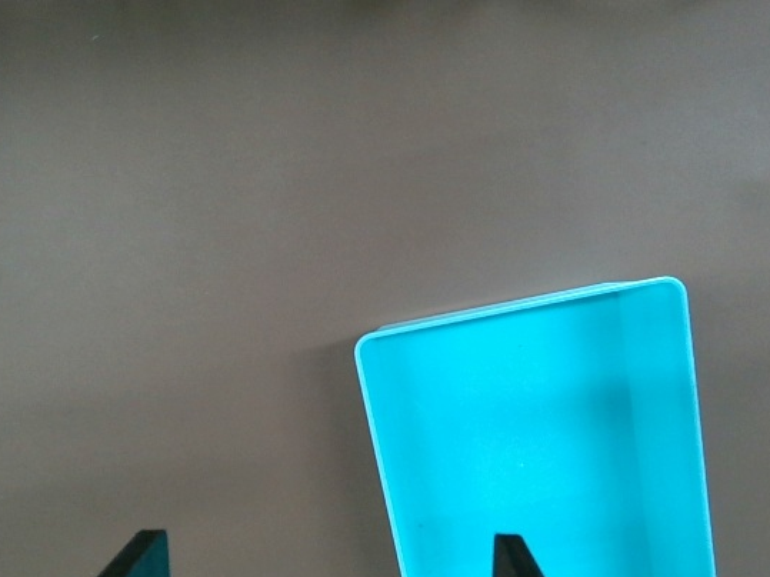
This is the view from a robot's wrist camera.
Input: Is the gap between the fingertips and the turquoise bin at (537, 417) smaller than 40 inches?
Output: Yes.
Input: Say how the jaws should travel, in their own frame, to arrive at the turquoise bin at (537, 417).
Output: Right 6.6 inches; down 1.9 inches; forward 13.5 inches.
